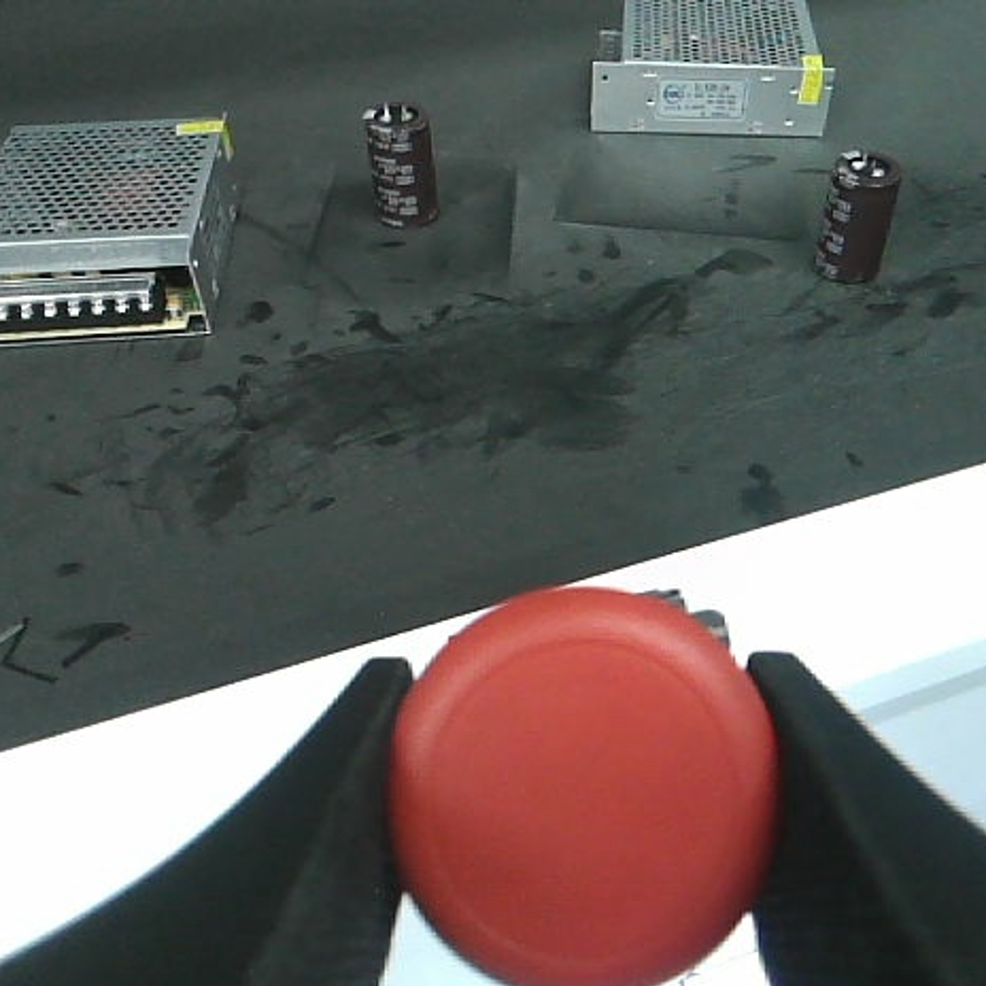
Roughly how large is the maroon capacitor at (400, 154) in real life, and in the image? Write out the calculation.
Physical span ≈ 5.7 cm
Opposite edges: (394, 102), (409, 226)
Span in the image = √((409 − 394)² + (226 − 102)²) = 125 px
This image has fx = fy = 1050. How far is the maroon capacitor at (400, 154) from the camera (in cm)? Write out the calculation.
Distance = focal length × physical span / span in the image = 1050 × 5.7 / 125 = 47.9 cm
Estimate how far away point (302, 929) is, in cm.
6.9
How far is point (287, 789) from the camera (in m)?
0.087
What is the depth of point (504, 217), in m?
0.523
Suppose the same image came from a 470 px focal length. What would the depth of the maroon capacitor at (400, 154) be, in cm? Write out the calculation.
Distance = focal length × physical span / span in the image = 470 × 5.7 / 125 = 21.4 cm
